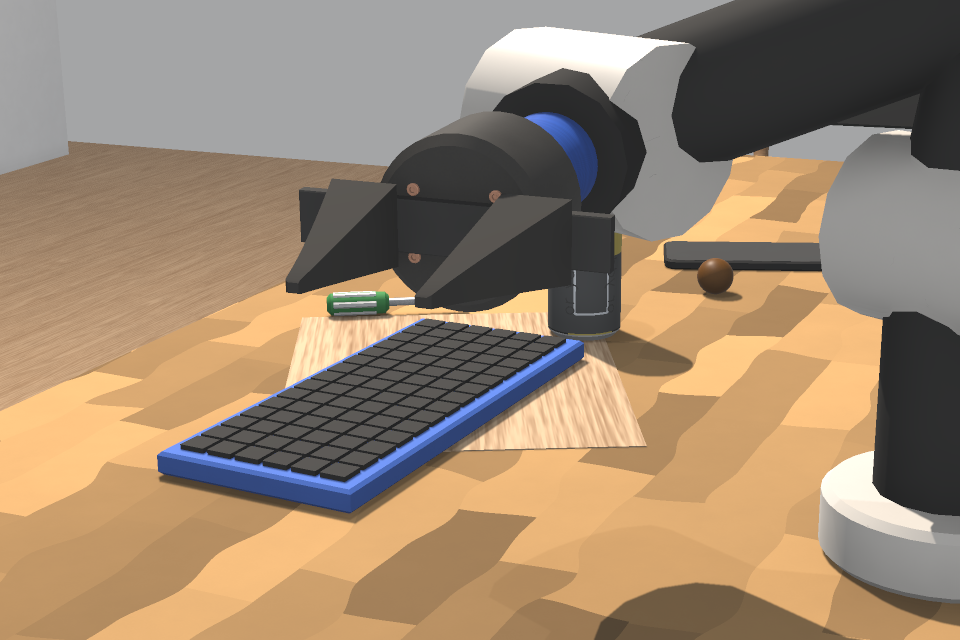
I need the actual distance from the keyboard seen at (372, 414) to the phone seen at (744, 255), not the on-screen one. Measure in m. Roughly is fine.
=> Roughly 0.5m.
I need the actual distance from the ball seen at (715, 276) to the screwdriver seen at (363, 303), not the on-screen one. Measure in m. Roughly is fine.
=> Roughly 0.3m.
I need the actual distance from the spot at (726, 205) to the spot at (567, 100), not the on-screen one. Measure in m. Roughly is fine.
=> Roughly 0.9m.
